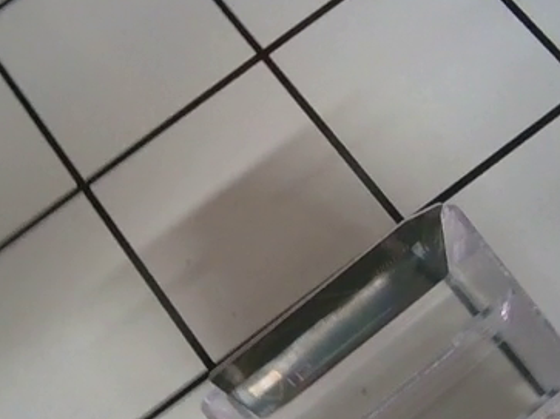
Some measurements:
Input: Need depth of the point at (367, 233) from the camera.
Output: 25.9 centimeters.
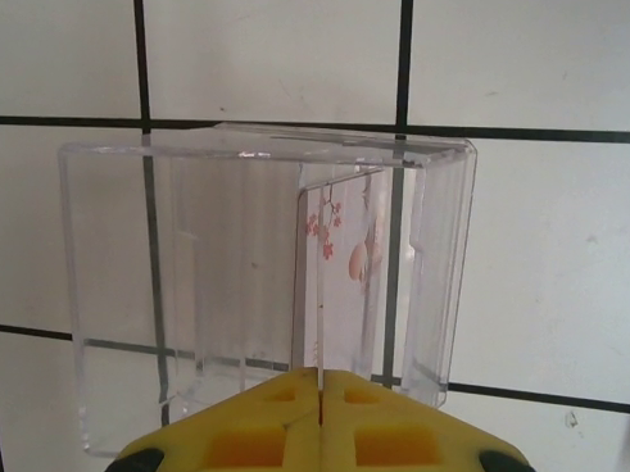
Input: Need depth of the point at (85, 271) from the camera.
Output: 22.5 centimeters.
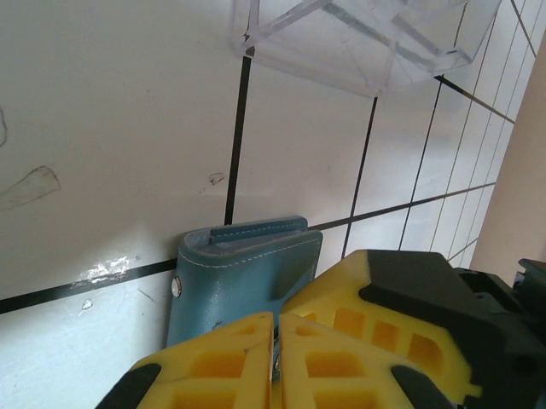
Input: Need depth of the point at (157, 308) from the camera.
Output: 11.8 centimeters.
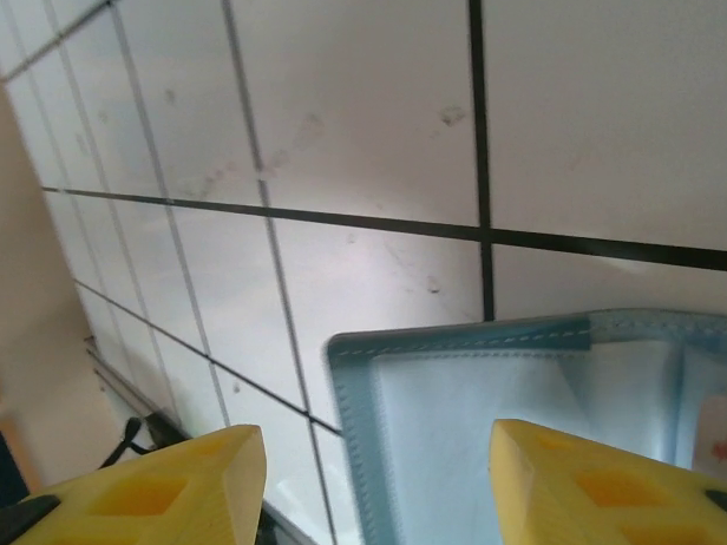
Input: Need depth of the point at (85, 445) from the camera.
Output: 61.1 centimeters.
